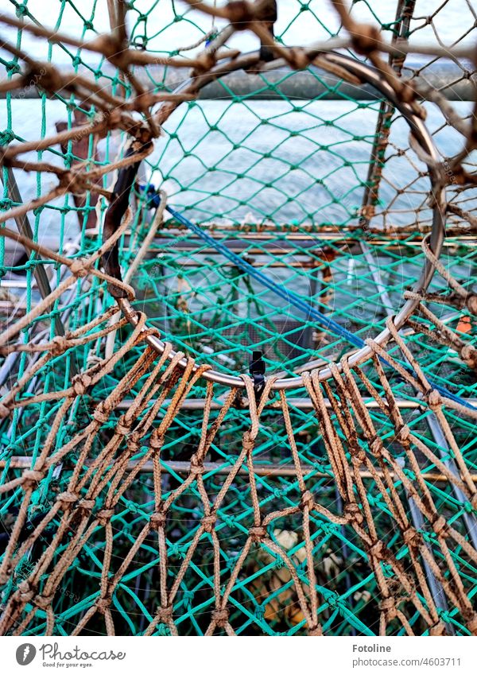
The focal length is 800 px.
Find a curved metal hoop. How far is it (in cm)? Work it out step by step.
Location: (428, 266)
Edge pixels: (242, 385), (423, 123)
Size in the image = √((423 − 242)² + (385 − 123)²) = 318 px
Real size ≈ 22.1 cm
Distance = focal length × real size ÷ size in the image = 800 × 22.1 ÷ 318 = 55.6 cm
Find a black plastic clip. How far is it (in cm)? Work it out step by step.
Location: (257, 374)
Edge pixels: (257, 351), (257, 404)
Size in the image = 404 − 351 = 53 px
Real size ≈ 4.0 cm
Distance = focal length × real size ÷ size in the image = 800 × 4.0 ÷ 53 = 60.4 cm
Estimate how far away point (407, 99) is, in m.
0.524
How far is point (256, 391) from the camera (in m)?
0.603
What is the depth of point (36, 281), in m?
0.666
